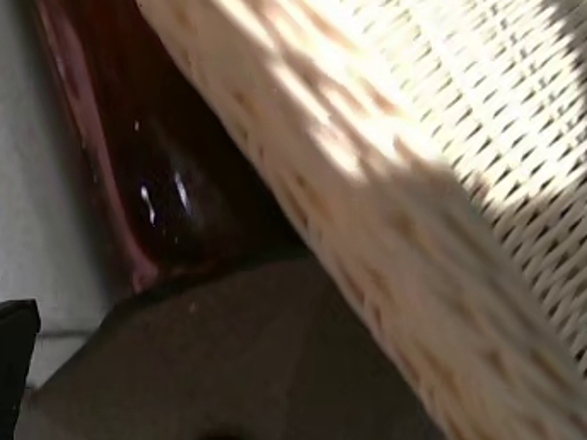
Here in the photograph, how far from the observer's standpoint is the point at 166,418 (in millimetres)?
475

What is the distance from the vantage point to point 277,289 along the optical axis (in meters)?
0.52

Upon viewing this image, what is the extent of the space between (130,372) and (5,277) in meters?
0.11

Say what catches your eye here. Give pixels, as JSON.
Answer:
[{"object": "brown translucent panel", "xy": [151, 169]}]

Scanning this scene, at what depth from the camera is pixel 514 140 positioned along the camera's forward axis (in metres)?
0.21

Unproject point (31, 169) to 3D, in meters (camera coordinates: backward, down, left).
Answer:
(-0.491, -0.037, 0.195)

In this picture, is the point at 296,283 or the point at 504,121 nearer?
the point at 504,121

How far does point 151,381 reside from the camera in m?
0.48

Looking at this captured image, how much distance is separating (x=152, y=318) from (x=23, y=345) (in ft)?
1.31

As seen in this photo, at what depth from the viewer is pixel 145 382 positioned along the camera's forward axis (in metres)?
0.48

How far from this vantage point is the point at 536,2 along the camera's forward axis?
230 mm

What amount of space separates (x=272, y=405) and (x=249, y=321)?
65 millimetres

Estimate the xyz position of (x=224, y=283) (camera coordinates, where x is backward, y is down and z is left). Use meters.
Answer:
(-0.512, 0.050, 0.053)

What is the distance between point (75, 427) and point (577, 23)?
15.55 inches

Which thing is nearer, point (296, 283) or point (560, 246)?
point (560, 246)

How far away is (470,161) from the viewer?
0.664ft

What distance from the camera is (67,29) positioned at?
0.17 metres
